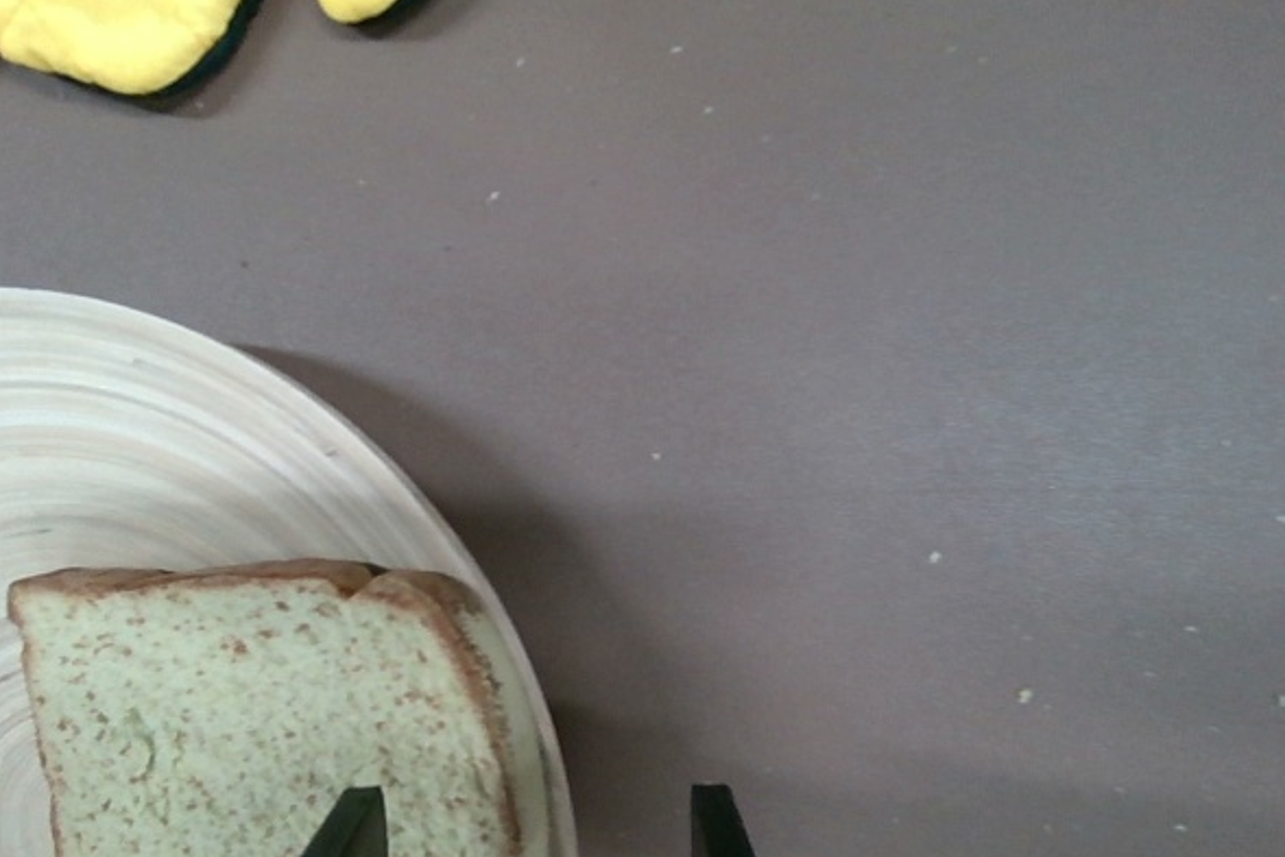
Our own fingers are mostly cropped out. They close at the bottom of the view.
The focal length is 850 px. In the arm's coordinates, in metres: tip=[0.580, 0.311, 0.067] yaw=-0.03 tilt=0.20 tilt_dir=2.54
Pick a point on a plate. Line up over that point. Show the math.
Plate: at (153, 450)
Going straight down, the gripper lands at: (569, 772)
Error right in the picture ≈ -0.111 m
Error up in the picture ≈ 0.079 m
Picture right, in the arm's axes = (cos(yaw), sin(yaw)) = (cos(-0.03), sin(-0.03)) = (1.000, -0.030)
Picture up, in the arm's axes = (-sin(yaw), cos(yaw)) = (0.030, 1.000)
Move = error right * picture right + error up * picture up = -0.111 * (1.000, -0.030) + 0.079 * (0.030, 1.000) = (-0.109, 0.082) m
New position = tip + move = (0.580, 0.311) + (-0.109, 0.082) = (0.471, 0.393) m
Length of the move = sqrt((-0.109)^2 + 0.082^2) = 0.136 m
Lined up before the move (within 0.02 m)? 0.136 >= 0.02, so no
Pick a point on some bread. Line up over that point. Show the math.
Bread: at (262, 735)
Going straight down, the gripper lands at: (569, 772)
Error right in the picture ≈ -0.071 m
Error up in the picture ≈ 0.010 m
Picture right, in the arm's axes = (cos(yaw), sin(yaw)) = (cos(-0.03), sin(-0.03)) = (1.000, -0.030)
Picture up, in the arm's axes = (-sin(yaw), cos(yaw)) = (0.030, 1.000)
Move = error right * picture right + error up * picture up = -0.071 * (1.000, -0.030) + 0.010 * (0.030, 1.000) = (-0.071, 0.012) m
New position = tip + move = (0.580, 0.311) + (-0.071, 0.012) = (0.509, 0.323) m
Length of the move = sqrt((-0.071)^2 + 0.012^2) = 0.072 m
Lined up before the move (within 0.02 m)? 0.072 >= 0.02, so no
